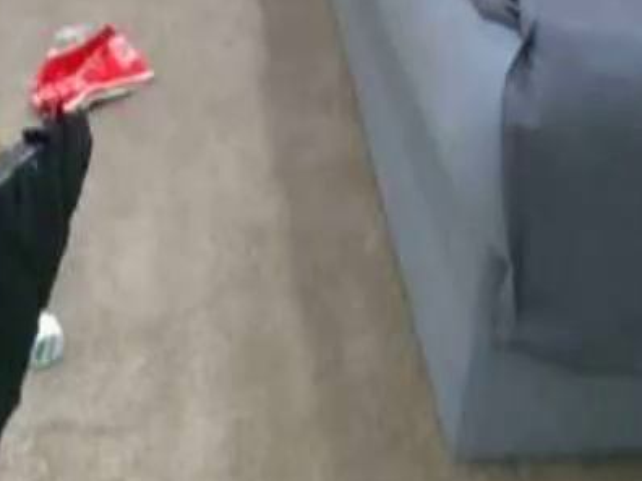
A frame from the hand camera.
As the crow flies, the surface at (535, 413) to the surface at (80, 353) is 416 mm.
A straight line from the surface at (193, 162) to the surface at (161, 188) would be 58 mm long.
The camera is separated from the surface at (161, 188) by 942 mm.
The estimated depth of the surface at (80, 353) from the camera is 754 mm.
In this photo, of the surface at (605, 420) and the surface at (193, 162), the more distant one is the surface at (193, 162).
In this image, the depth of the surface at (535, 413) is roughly 675 mm.
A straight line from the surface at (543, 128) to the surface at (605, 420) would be 270 mm long.
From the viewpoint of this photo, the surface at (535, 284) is 543 mm away.
